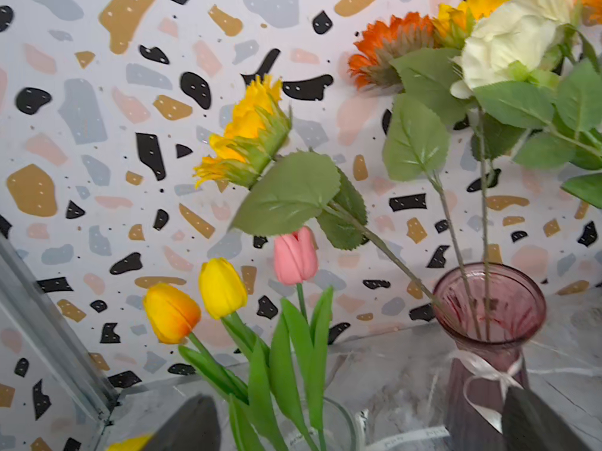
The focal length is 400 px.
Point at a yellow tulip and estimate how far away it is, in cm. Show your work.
Pixel: (223, 288)
Endpoints: (207, 262), (233, 313)
Span in the image = sqrt((233 - 207)^2 + (313 - 262)^2) = 57 px
True span ≈ 4.1 cm
Distance from the camera = focal length * true span / span in the image = 400 * 4.1 / 57 = 28.8 cm
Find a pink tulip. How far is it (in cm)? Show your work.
Pixel: (296, 254)
Endpoints: (274, 263), (316, 250)
Span in the image = sqrt((316 - 274)^2 + (263 - 250)^2) = 44 px
True span ≈ 3.3 cm
Distance from the camera = focal length * true span / span in the image = 400 * 3.3 / 44 = 30.0 cm
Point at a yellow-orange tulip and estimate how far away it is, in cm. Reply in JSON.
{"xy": [172, 313], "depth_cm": 29.7}
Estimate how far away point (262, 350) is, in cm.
31.5
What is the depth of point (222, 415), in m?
0.537
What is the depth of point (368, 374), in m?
0.572
